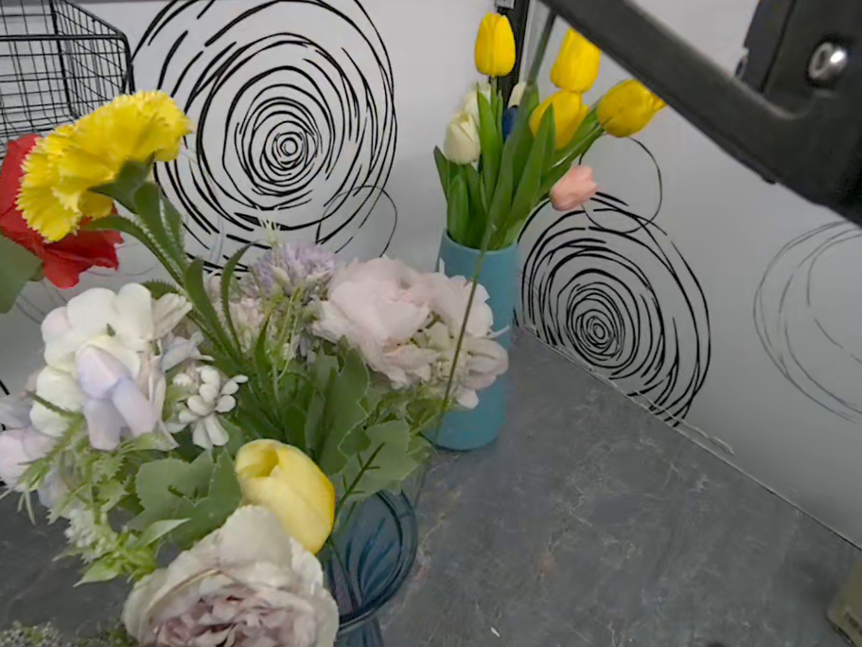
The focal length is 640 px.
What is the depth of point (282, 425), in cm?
29.3
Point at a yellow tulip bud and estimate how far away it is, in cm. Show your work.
Pixel: (287, 484)
Endpoints: (239, 449), (333, 523)
Span in the image = sqrt((333 - 239)^2 + (523 - 449)^2) = 120 px
True span ≈ 4.2 cm
Depth = focal length * true span / span in the image = 640 * 4.2 / 120 = 22.4 cm
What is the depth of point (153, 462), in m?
0.226
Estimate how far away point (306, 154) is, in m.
0.719
